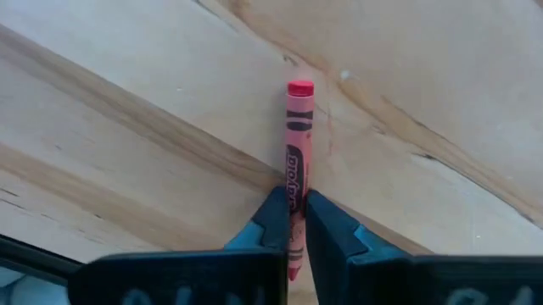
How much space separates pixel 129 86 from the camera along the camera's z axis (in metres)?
0.07

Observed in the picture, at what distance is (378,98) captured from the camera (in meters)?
0.07

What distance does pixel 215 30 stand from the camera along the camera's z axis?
6.4 cm

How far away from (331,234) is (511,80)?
0.06 m

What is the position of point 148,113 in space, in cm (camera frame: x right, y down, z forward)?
(-3.6, -1.1, 7.7)

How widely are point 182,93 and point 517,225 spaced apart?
0.12 meters

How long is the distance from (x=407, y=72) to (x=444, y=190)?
0.138 feet

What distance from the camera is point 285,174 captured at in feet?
0.27

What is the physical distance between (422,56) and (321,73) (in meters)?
0.03

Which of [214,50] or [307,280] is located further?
[307,280]

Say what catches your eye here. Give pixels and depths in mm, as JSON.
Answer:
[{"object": "single red crayon", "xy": [299, 152], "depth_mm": 75}]

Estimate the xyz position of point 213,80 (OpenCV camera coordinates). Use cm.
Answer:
(-1.6, -1.8, 6.9)

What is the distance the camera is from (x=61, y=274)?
102 millimetres

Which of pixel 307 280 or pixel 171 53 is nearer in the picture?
pixel 171 53

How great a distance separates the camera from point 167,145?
8.1 centimetres

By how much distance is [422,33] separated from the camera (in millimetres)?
66

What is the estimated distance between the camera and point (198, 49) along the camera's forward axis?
0.07 meters
